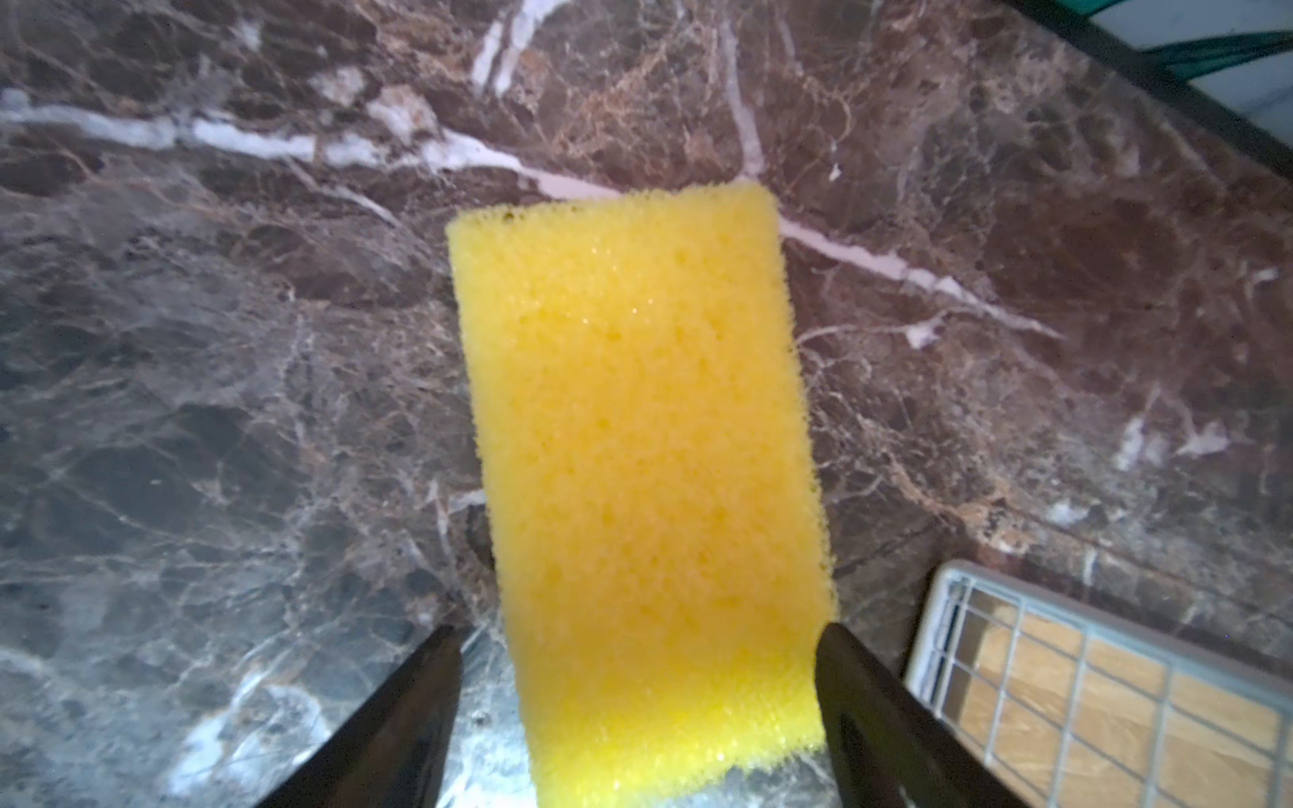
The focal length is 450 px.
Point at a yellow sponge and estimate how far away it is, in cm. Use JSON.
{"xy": [662, 553], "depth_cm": 9.2}
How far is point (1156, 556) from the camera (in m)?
0.135
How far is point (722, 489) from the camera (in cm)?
9.3
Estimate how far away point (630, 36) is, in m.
0.113
